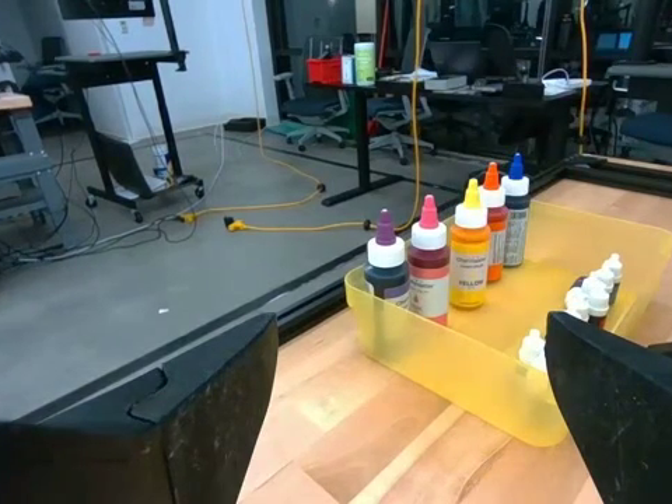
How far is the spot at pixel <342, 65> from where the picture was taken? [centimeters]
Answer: Approx. 258.3 cm
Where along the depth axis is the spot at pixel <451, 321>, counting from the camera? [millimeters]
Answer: Approx. 406 mm
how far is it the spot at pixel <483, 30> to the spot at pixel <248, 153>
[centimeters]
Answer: Approx. 265.2 cm
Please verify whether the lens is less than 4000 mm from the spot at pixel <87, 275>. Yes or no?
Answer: Yes
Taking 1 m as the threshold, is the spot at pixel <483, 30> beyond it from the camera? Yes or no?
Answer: Yes
